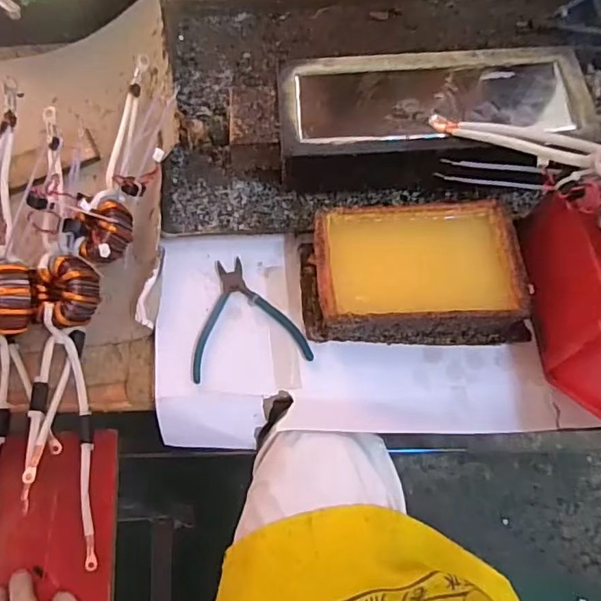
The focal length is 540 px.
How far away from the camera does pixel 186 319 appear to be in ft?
1.92

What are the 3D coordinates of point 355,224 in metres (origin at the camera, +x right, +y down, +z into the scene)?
(0.054, -0.079, 0.583)

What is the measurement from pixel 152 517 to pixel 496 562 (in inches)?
30.97

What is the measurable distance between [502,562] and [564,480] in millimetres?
240

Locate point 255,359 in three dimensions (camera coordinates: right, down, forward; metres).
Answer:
(-0.051, 0.064, 0.571)

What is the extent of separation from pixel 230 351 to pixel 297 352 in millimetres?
72

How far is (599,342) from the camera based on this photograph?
1.662 feet

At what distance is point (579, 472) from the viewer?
1324 millimetres

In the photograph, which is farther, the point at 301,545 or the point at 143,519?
the point at 143,519

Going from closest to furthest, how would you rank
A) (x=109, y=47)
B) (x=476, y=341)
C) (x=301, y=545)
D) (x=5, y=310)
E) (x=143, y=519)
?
(x=301, y=545) < (x=5, y=310) < (x=476, y=341) < (x=109, y=47) < (x=143, y=519)

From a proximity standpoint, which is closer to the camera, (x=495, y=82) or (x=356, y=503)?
(x=356, y=503)

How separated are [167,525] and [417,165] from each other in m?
0.76

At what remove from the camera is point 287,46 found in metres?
0.76

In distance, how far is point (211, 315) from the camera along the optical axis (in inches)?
23.26

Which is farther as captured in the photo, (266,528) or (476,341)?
(476,341)

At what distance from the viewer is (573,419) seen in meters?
0.56

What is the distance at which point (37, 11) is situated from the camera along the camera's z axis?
0.74 meters

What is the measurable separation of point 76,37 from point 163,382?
0.57m

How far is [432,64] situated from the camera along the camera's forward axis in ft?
2.13

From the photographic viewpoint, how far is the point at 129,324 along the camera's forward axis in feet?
1.99

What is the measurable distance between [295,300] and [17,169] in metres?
0.40

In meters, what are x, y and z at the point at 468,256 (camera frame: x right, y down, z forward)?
(0.168, -0.044, 0.579)

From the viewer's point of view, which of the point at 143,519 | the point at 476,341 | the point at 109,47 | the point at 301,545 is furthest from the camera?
the point at 143,519
